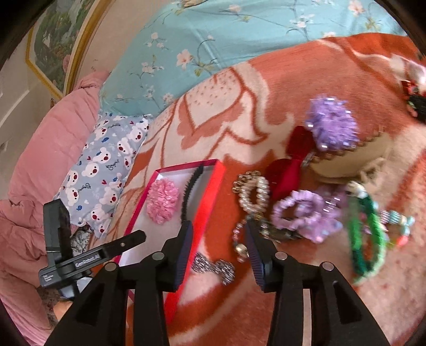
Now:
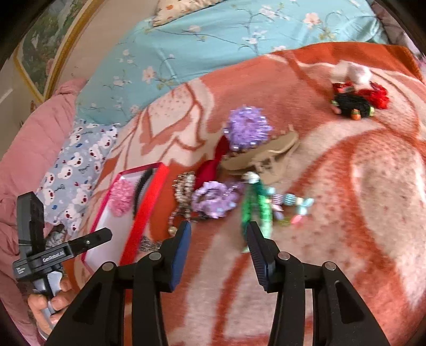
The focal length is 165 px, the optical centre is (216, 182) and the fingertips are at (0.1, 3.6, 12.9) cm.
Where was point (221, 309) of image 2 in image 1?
out of view
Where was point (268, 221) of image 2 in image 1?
[383, 247]
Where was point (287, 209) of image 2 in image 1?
[391, 229]
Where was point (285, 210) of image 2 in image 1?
[389, 230]
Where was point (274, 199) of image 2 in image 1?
[381, 217]
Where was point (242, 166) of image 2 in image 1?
[345, 174]
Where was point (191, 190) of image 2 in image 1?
[266, 198]
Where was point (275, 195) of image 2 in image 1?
[382, 212]
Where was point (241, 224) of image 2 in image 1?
[352, 251]
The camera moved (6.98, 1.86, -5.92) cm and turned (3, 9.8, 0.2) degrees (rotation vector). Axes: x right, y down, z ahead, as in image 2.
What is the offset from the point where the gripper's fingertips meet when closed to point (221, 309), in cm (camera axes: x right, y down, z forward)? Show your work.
Same point in image 1: out of view, so can't triangulate
Depth ~ 12.2 cm
Right of the camera ~ 0.5 cm
Down from the camera ~ 12.0 cm
Offset = (right, down, depth) - fingertips = (0.5, 12.0, 12.2) - (0.1, 3.6, 12.9) = (0.4, 8.4, -0.7) cm
Between the fingers? no
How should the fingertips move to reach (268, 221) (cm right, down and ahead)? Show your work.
Same point in image 1: (383, 247)
Lens distortion: too large to triangulate
Depth ~ 14.6 cm
Right of the camera ~ 4.9 cm
Down from the camera ~ 3.7 cm
Offset = (right, down, depth) - fingertips = (4.9, 3.7, 14.6) - (0.1, 3.6, 12.9) = (4.8, 0.1, 1.7) cm
Between the fingers? no
